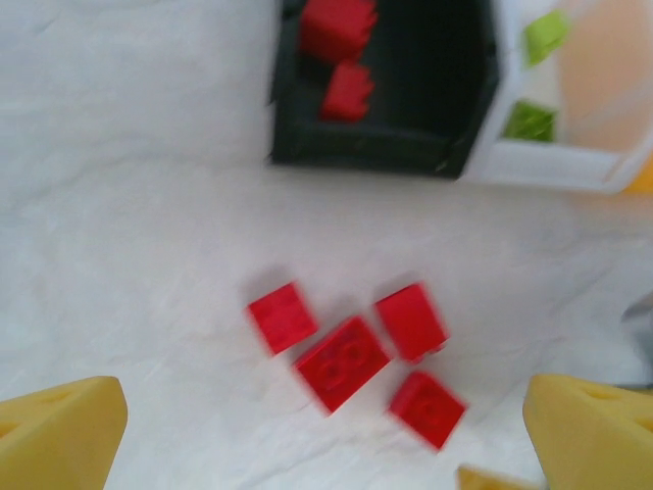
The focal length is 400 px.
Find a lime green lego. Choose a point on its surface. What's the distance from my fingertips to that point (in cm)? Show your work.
Where the fingertips would meet: at (324, 398), depth ≈ 9.3 cm
Lime green lego: at (547, 33), depth ≈ 27.9 cm
Ahead = object depth - fingertip depth = 27.9 - 9.3 = 18.6 cm
Right of the fingertips ≈ 15.9 cm
Down from the fingertips ≈ -18.5 cm
Total distance = √(ahead² + right² + down²) = √(18.6² + 15.9² + (-18.5)²) = 30.7 cm
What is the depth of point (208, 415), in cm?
22.2
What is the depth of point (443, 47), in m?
0.251
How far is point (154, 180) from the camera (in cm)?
24.1
